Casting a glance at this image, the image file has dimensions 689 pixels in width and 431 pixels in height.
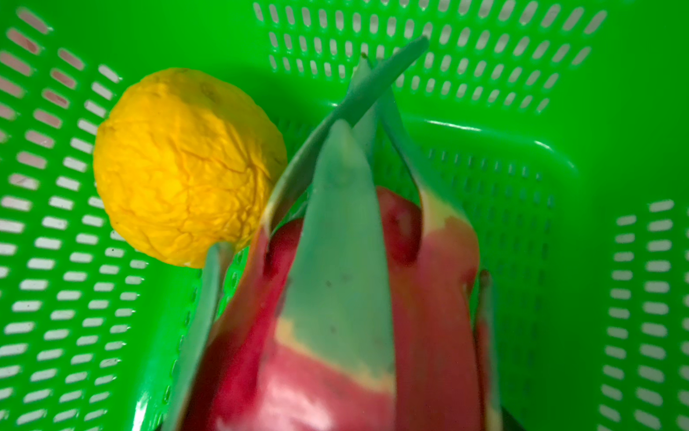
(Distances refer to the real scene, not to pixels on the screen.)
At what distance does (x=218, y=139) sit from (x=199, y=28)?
64mm

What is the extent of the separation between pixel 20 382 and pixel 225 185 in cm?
10.4

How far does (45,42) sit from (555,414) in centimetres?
23.5

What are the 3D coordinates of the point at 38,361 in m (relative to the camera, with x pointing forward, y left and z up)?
(0.108, 0.118, -0.053)

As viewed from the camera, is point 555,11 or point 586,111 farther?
point 586,111

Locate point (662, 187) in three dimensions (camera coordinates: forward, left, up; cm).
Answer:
(11.4, -11.9, 0.9)

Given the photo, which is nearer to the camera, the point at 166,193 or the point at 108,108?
the point at 166,193

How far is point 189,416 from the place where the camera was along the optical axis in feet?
0.193

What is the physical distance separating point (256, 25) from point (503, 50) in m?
0.105

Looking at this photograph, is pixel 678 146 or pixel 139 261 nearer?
pixel 678 146

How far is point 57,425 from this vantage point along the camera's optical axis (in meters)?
0.116

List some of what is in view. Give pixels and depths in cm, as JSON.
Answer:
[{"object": "green basket", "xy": [602, 84], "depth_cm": 11.7}, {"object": "yellow ball", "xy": [186, 165], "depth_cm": 9.6}]

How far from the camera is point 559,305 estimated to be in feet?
0.452

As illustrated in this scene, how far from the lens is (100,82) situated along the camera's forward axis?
0.116m

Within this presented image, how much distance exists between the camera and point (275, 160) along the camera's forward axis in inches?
4.59

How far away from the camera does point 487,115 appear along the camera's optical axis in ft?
0.487

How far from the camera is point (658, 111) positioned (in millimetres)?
109

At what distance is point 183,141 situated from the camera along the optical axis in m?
0.096
